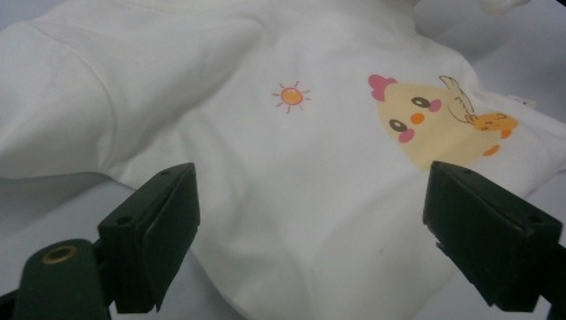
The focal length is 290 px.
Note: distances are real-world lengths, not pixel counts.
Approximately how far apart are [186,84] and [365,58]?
13.7cm

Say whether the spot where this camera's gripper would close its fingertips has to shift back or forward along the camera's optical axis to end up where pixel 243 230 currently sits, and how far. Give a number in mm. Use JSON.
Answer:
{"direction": "forward", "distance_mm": 32}

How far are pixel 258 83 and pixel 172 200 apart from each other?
0.416ft

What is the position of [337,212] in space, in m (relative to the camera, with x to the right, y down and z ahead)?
(0.030, 0.029, 0.159)

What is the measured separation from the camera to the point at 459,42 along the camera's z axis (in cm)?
27.2

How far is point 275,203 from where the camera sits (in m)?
0.15

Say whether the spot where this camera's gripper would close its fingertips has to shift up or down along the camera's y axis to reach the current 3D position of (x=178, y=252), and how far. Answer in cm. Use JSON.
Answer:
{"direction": "down", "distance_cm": 1.9}

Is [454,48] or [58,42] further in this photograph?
[454,48]

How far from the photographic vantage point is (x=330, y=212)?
0.16m

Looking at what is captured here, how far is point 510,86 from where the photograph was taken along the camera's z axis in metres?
0.26

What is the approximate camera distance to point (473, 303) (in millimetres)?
156

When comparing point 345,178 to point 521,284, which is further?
point 345,178

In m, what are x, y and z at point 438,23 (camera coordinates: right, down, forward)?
(0.150, -0.133, 0.278)

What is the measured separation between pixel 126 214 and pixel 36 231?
96 mm

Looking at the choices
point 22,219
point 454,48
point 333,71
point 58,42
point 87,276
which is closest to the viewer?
point 87,276

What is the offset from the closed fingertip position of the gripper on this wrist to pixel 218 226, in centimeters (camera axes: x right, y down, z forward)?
(-4.2, 2.6, 3.1)

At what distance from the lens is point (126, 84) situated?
148mm

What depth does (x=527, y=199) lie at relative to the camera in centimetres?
19.9

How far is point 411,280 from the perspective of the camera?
6.00 inches

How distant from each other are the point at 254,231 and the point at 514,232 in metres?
0.11

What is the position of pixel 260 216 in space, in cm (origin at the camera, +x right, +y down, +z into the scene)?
(-1.2, 2.9, 15.0)

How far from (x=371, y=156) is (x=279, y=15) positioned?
0.432 feet

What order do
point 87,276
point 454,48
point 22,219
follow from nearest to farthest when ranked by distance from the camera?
point 87,276
point 22,219
point 454,48

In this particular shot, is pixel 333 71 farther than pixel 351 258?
Yes

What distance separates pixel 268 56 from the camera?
0.20 meters

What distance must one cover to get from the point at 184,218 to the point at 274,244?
0.07 meters

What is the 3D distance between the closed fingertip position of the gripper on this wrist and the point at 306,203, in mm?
48
